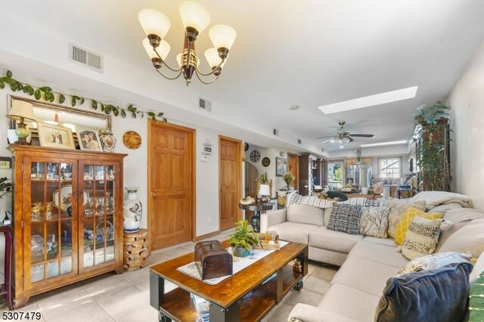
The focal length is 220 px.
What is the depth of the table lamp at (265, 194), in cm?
380.3
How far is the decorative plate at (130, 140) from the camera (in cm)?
316.8
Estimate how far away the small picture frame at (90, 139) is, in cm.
259.2
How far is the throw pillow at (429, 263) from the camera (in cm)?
102.2
